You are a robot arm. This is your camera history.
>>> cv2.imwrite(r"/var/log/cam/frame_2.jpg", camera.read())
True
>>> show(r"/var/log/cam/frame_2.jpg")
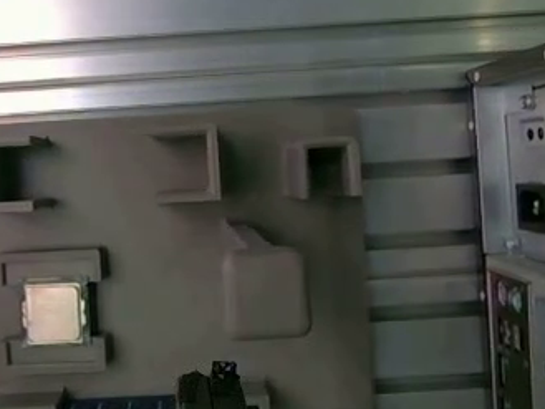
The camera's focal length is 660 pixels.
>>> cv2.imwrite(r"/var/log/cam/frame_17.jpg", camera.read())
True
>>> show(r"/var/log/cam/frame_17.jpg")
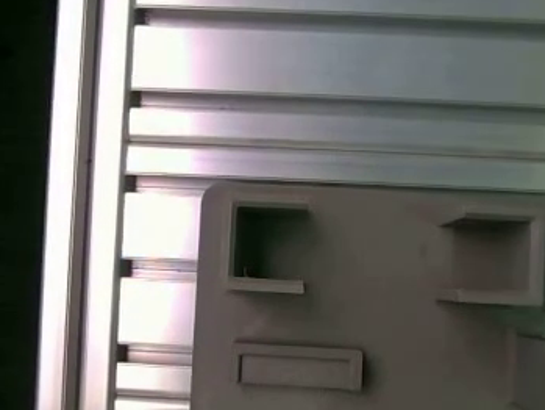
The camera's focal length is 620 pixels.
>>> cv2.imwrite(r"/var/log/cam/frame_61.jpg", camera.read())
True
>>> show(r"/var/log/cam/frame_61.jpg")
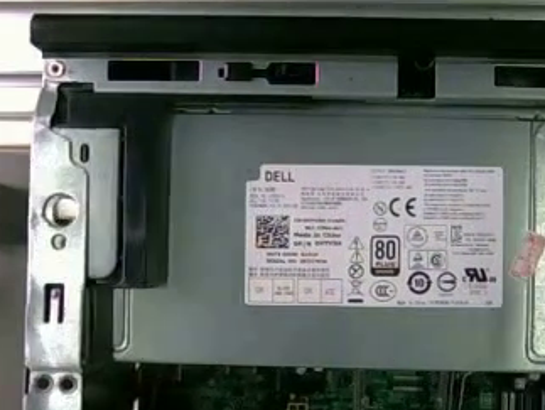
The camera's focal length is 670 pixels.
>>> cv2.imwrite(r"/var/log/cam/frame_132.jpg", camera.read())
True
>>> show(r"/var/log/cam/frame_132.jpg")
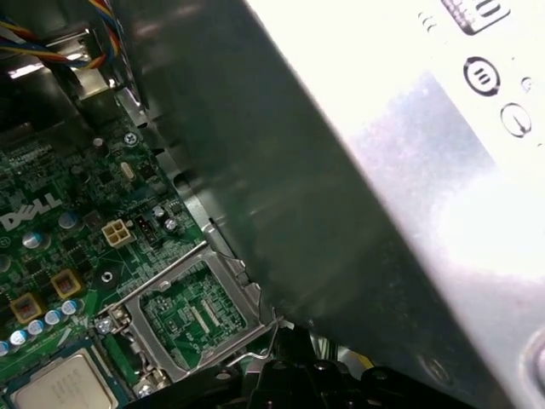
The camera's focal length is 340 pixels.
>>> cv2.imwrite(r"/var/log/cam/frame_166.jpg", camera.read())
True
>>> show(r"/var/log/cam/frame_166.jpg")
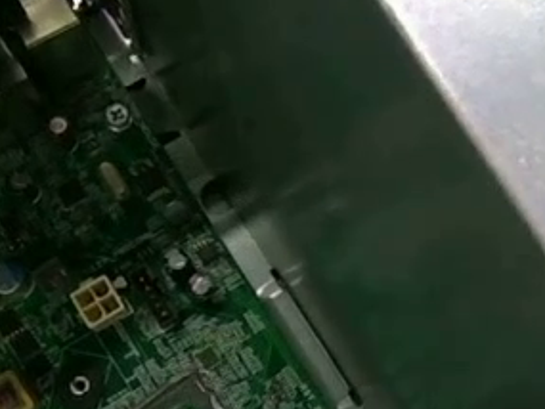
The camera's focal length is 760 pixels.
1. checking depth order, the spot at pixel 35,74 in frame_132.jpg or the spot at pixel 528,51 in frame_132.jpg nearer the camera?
spot at pixel 528,51 in frame_132.jpg
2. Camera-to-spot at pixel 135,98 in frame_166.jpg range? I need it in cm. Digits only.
21.9
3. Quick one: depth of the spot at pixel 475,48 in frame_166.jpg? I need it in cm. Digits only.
6.6
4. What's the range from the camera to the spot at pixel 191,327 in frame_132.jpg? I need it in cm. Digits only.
16.6
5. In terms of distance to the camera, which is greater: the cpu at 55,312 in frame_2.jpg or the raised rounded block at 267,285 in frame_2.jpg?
cpu
